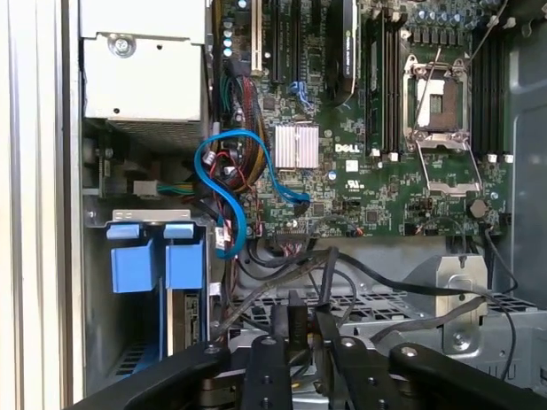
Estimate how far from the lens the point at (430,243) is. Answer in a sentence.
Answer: The point at (430,243) is at a depth of 395 mm.
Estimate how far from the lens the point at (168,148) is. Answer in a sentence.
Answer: The point at (168,148) is at a depth of 288 mm.
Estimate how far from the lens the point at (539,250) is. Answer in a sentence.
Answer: The point at (539,250) is at a depth of 361 mm.
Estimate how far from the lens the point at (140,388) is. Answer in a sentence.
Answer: The point at (140,388) is at a depth of 87 mm.
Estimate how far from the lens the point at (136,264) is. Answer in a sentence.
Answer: The point at (136,264) is at a depth of 202 mm.
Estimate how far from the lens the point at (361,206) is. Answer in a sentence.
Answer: The point at (361,206) is at a depth of 369 mm.
